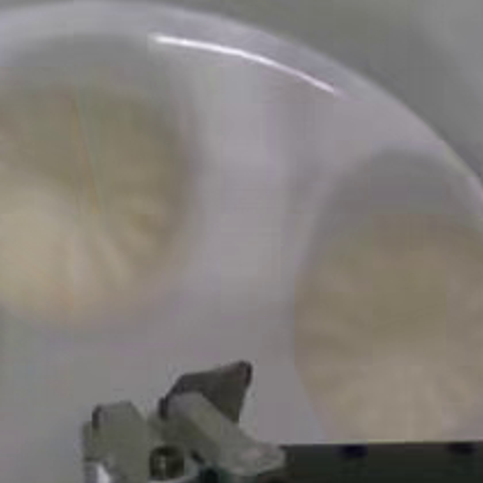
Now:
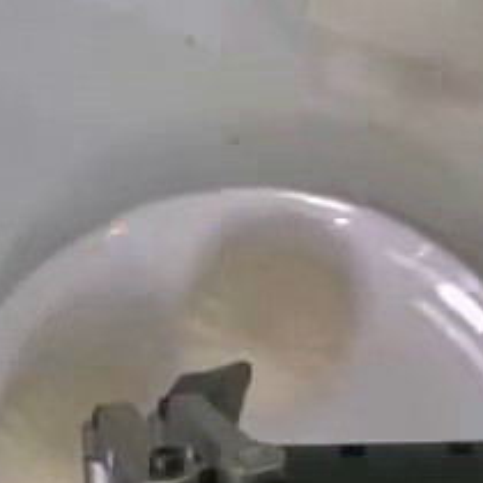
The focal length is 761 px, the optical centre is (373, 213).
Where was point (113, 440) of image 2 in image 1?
on the gripper
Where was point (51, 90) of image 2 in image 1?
out of view
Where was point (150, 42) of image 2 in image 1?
out of view
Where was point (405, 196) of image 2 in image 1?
out of view
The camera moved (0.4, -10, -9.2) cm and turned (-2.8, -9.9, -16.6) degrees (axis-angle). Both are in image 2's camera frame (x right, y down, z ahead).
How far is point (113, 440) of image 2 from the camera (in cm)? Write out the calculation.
In image 1: it moves with the camera, so can't triangulate
Depth by eye: about 16.5 cm
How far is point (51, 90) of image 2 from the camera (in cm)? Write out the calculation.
In image 1: out of view, so can't triangulate
Depth by eye: about 39.3 cm
